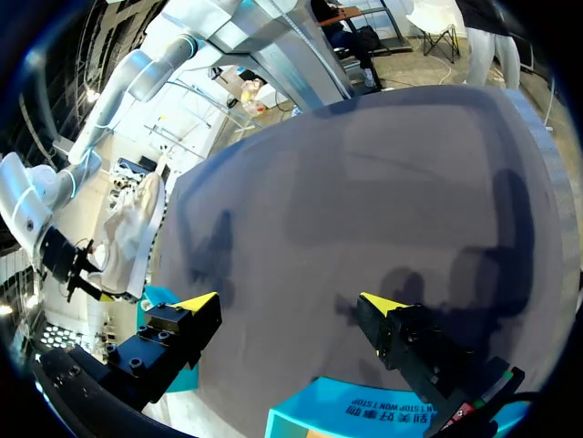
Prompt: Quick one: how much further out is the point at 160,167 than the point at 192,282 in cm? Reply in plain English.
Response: 264.8 centimetres, approximately.

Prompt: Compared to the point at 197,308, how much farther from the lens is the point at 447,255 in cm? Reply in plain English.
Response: It's 14.1 centimetres deeper.

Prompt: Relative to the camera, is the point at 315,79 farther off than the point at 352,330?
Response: Yes

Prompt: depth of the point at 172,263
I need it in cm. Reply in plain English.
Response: That's 72.3 centimetres.

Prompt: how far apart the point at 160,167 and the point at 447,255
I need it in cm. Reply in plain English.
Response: Approximately 436.3 centimetres.

